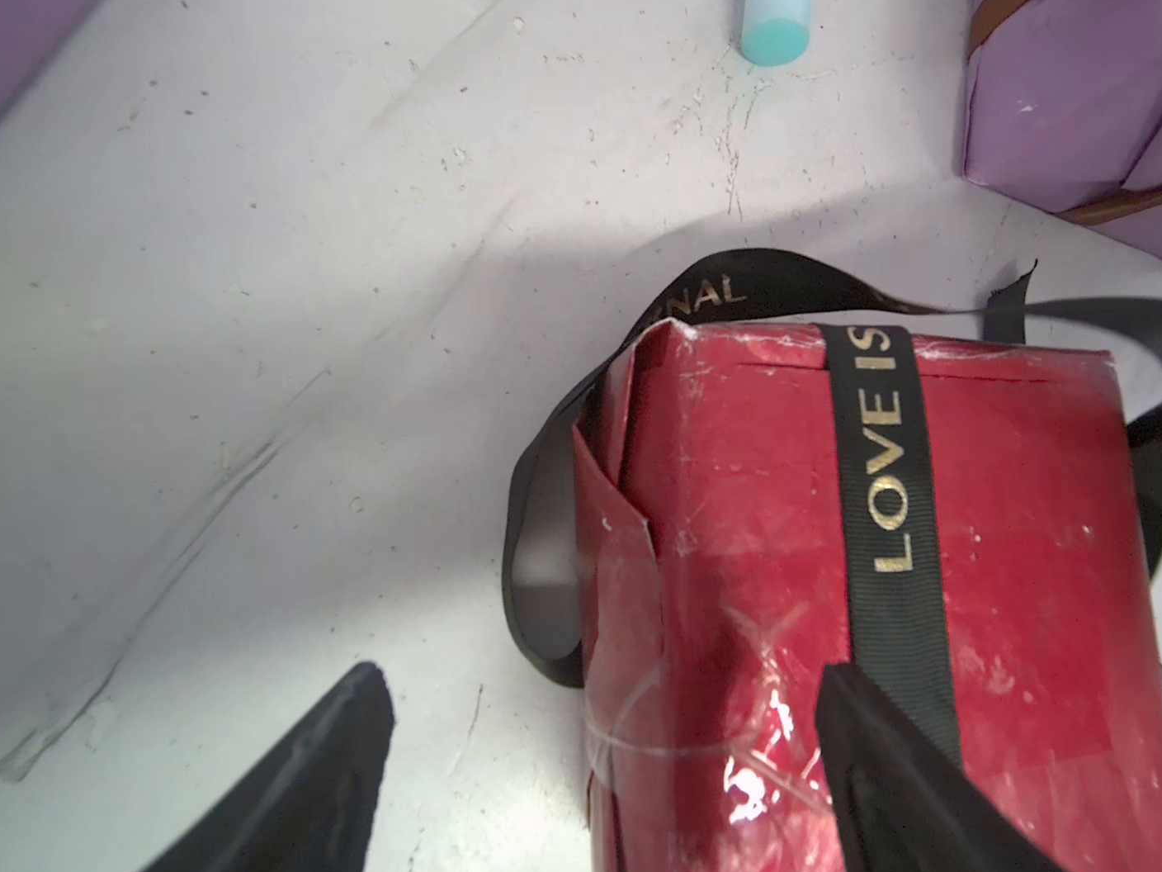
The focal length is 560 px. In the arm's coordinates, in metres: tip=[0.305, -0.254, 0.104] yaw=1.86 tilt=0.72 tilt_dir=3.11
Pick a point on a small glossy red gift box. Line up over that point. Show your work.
Small glossy red gift box: pixel (716, 619)
Spot straight below the gripper: (541, 609)
Offset right in the picture ≈ 0.023 m
Offset up in the picture ≈ 0.009 m
Picture right, in the arm's axes = (cos(yaw), sin(yaw)) = (cos(1.86), sin(1.86)) = (-0.285, 0.958)
Picture up, in the arm's axes = (-sin(yaw), cos(yaw)) = (-0.958, -0.285)
Move = offset right * picture right + offset up * picture up = 0.023 * (-0.285, 0.958) + 0.009 * (-0.958, -0.285) = (-0.015, 0.019) m
New position = tip + move = (0.305, -0.254) + (-0.015, 0.019) = (0.290, -0.235) m
Length of the move = sqrt((-0.015)^2 + 0.019^2) = 0.024 m
Lined up before the move (within 0.02 m)? 0.024 >= 0.02, so no
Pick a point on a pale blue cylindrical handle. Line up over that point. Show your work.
Pale blue cylindrical handle: pixel (777, 17)
Spot straight below the gripper: (541, 609)
Offset right in the picture ≈ 0.079 m
Offset up in the picture ≈ 0.196 m
Picture right, in the arm's axes = (cos(yaw), sin(yaw)) = (cos(1.86), sin(1.86)) = (-0.285, 0.958)
Picture up, in the arm's axes = (-sin(yaw), cos(yaw)) = (-0.958, -0.285)
Move = offset right * picture right + offset up * picture up = 0.079 * (-0.285, 0.958) + 0.196 * (-0.958, -0.285) = (-0.210, 0.020) m
New position = tip + move = (0.305, -0.254) + (-0.210, 0.020) = (0.095, -0.234) m
Length of the move = sqrt((-0.210)^2 + 0.020^2) = 0.211 m
Lined up before the move (within 0.02 m)? 0.211 >= 0.02, so no
